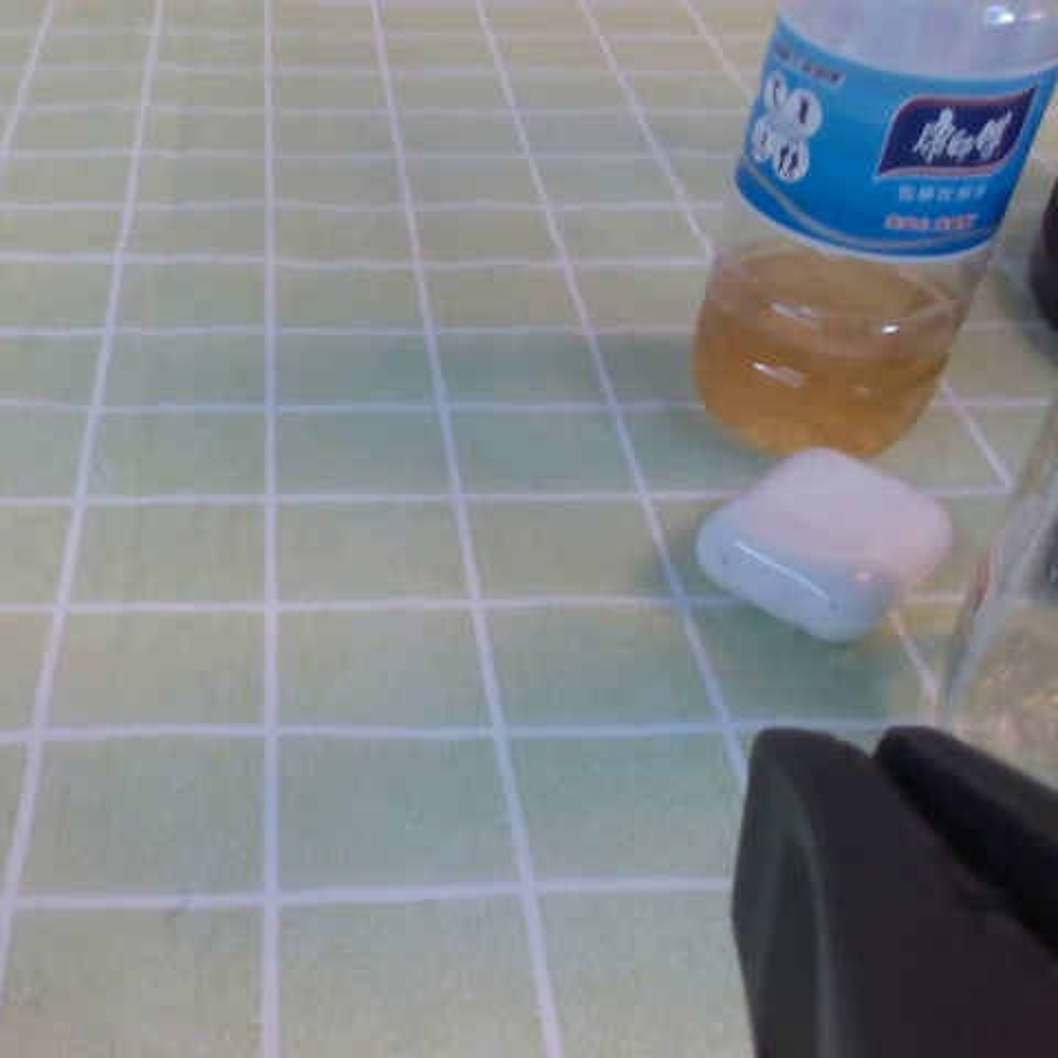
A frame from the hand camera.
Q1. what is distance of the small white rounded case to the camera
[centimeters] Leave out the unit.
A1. 30.1

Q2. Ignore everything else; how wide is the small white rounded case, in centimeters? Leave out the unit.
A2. 4.2

